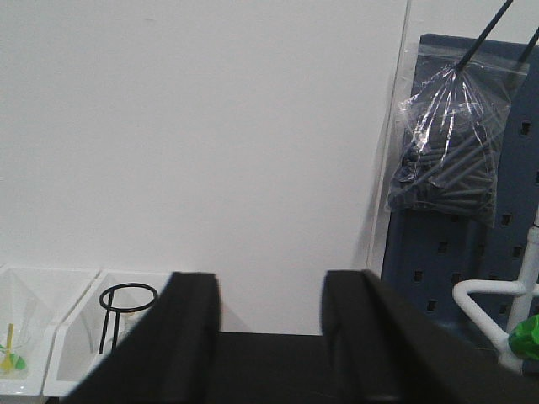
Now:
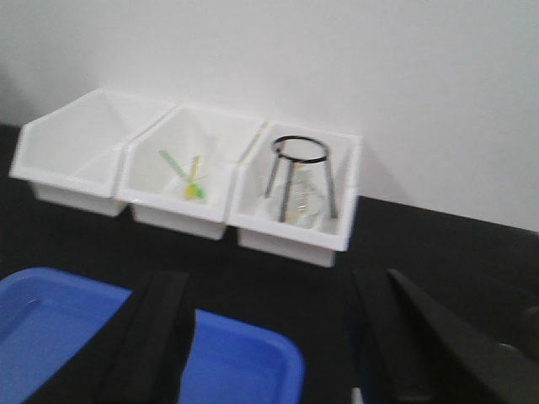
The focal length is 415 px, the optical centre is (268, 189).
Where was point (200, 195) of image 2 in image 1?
[20, 366]
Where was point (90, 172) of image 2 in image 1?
out of view
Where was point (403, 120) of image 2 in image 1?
[227, 255]
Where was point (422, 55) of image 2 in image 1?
[231, 199]
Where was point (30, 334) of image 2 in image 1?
out of view
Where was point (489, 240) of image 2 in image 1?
[318, 352]
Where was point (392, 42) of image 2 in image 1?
[204, 191]
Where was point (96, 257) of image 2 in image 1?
out of view
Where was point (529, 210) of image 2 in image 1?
hidden
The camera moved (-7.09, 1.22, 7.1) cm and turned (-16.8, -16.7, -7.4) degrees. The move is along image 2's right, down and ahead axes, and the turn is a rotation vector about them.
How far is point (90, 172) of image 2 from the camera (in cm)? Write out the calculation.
Match in image 1: out of view, so can't triangulate
Estimated depth ≈ 71.3 cm
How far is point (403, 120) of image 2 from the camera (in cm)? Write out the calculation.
Match in image 1: (227, 255)
Lens distortion: small
Corrected for the turn = (227, 255) rotated by (16.8, 16.7, 7.4) degrees = (349, 134)
Parallax in x = 349 - 403 = -54 px
Pixels from centre = 349 - 268 = 81 px
Depth = (focal length · move right - pixels from centre · move ahead) / parallax = (415 · (-7.09) - 81 · 7.1) / (-54) = (-2942.35 - 575.1) / (-54) = -3517.45 / (-54) = 65.1 cm
